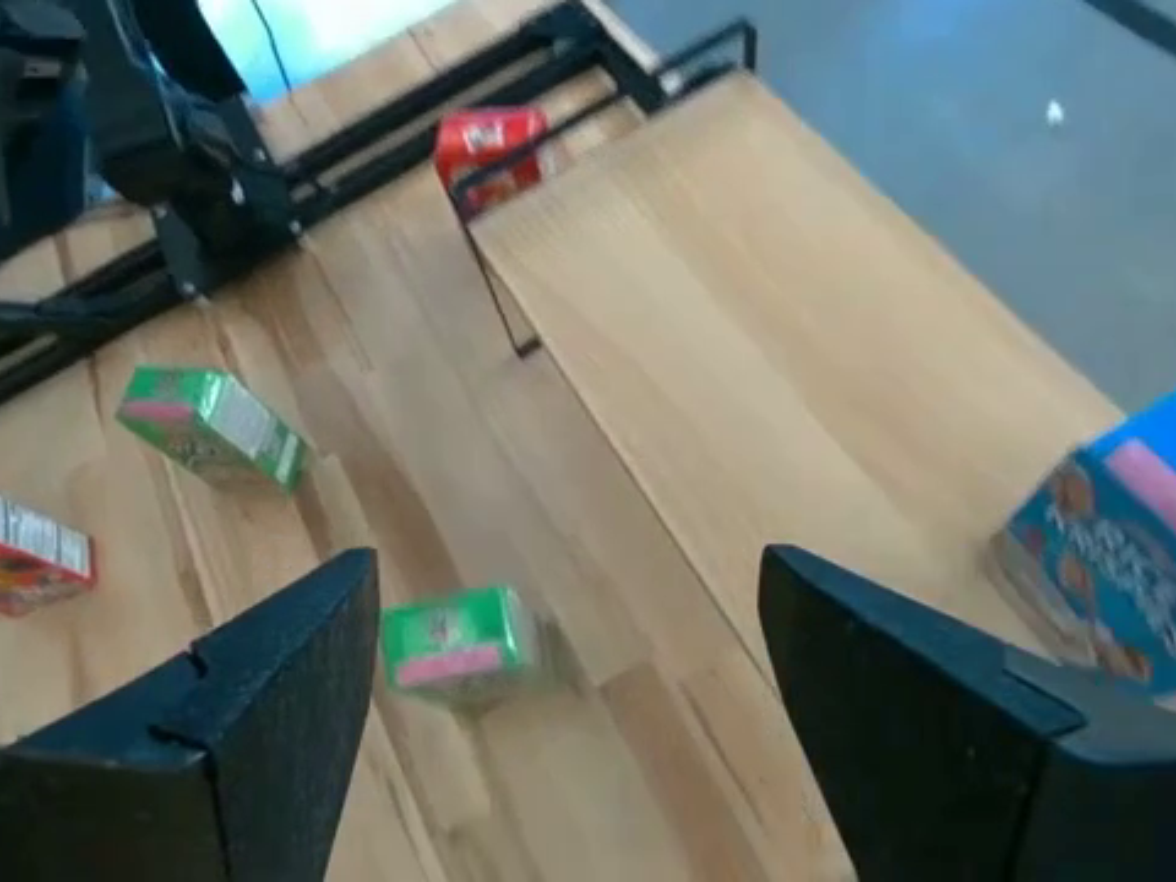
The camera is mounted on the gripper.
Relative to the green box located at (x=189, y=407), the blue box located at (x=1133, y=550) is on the right in the image.
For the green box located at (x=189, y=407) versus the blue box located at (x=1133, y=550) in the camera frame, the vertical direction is up.
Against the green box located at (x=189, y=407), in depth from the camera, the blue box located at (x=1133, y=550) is closer.
